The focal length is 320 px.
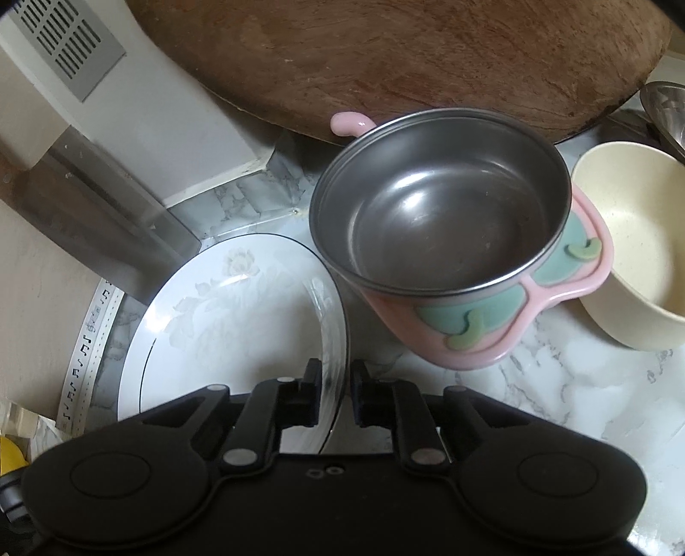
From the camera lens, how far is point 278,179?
0.833 feet

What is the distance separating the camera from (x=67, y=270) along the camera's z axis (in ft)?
0.67

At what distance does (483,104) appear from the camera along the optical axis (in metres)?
0.18

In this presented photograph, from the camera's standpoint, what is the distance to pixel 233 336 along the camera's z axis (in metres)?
0.23

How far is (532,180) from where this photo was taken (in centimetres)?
12.7

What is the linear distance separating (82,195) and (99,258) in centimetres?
6.0

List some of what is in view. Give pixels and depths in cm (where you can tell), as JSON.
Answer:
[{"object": "cream bowl", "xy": [634, 248]}, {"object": "large round wooden board", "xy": [407, 60], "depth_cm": 15.5}, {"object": "steel liner", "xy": [441, 240], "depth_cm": 16.4}]

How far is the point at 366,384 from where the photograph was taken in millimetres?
102

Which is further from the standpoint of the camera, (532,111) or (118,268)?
(118,268)

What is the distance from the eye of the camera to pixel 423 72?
0.16m

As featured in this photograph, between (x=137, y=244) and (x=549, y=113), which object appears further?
(x=137, y=244)

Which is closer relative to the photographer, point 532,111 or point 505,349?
point 505,349

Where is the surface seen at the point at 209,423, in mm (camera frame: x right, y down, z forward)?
(-32, 34, 71)

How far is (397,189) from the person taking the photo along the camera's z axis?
7.08 inches

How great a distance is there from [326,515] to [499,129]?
0.586ft

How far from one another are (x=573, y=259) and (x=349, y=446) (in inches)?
5.60

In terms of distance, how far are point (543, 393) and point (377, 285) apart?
0.349 feet

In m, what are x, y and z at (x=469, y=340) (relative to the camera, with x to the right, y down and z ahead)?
(0.044, 0.017, 0.100)
